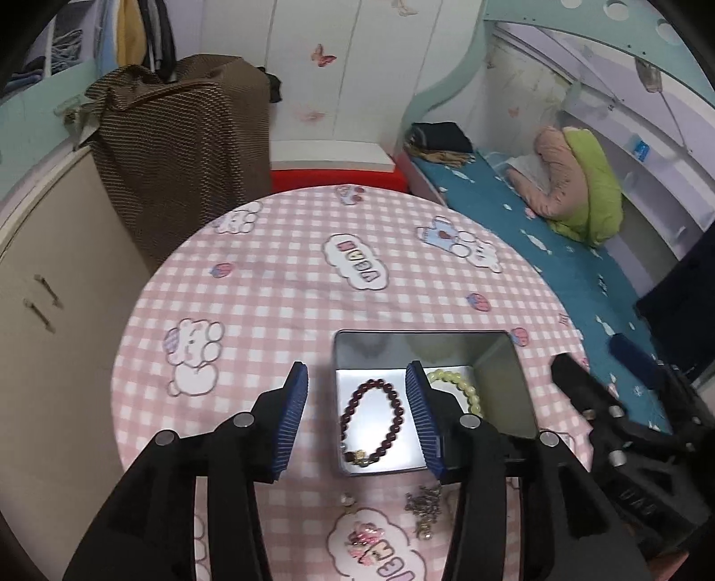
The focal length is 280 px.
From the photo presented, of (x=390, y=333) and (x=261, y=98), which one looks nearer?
(x=390, y=333)

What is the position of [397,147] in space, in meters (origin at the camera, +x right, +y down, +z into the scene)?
(0.224, -0.905, 1.462)

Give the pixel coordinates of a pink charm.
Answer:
(364,539)

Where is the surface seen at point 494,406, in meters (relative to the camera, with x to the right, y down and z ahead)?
(0.120, 0.095, 0.211)

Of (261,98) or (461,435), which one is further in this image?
(261,98)

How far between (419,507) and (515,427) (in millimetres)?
100

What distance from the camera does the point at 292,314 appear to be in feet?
0.871

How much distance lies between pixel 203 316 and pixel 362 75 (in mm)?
1464

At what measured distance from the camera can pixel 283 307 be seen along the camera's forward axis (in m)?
0.269

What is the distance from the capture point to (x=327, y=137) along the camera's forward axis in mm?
1361

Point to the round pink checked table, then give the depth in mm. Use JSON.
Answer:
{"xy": [286, 286], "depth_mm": 286}

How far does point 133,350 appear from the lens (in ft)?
0.669

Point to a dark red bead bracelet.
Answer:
[373,418]

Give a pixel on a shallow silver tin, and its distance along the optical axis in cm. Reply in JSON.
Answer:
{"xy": [501, 380], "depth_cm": 20.8}

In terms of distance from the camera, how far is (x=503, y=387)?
20.4 cm

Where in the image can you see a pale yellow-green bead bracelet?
(460, 387)

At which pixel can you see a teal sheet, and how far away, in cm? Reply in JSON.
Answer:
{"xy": [559, 250], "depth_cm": 102.0}

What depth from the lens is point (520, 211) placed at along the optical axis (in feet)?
3.826

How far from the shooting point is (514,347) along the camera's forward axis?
0.197m

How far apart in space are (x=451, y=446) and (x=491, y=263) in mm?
355

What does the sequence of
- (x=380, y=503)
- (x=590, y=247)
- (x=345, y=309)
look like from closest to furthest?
(x=380, y=503), (x=345, y=309), (x=590, y=247)

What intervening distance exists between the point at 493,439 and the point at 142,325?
30.9 centimetres

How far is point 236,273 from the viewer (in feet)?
0.939
